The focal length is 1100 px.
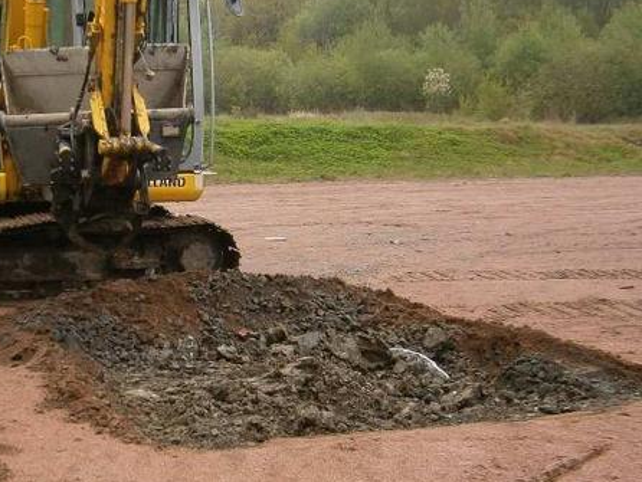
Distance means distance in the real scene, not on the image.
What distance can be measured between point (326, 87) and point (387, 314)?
42.3 meters

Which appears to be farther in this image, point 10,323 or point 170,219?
point 170,219

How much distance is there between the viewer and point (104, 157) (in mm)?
8657

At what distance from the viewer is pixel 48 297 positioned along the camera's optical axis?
966 cm

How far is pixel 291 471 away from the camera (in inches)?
210

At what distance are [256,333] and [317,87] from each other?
42.8m

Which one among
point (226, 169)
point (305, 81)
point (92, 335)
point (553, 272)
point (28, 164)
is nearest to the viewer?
point (92, 335)

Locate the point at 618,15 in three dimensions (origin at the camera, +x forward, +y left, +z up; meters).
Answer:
(56.73, -14.08, 10.79)

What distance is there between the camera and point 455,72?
52355mm

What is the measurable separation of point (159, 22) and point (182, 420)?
4.93 m

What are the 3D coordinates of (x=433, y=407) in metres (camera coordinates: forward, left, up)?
(6.49, -0.64, -0.97)

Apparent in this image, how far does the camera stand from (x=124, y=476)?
5179 millimetres

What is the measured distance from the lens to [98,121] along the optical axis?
845 cm

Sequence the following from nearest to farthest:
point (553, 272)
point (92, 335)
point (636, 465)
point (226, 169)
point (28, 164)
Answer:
point (636, 465), point (92, 335), point (28, 164), point (553, 272), point (226, 169)

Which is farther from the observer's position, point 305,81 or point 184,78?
point 305,81

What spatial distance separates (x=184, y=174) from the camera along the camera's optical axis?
9.97m

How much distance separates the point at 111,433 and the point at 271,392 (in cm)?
109

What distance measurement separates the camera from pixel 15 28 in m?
10.2

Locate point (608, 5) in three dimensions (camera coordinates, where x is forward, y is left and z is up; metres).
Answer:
(69.47, -16.66, 13.82)

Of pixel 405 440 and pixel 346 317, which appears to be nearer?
pixel 405 440

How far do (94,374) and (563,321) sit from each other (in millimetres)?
4199

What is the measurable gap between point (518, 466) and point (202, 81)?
5492 mm

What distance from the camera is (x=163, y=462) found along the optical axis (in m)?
5.41
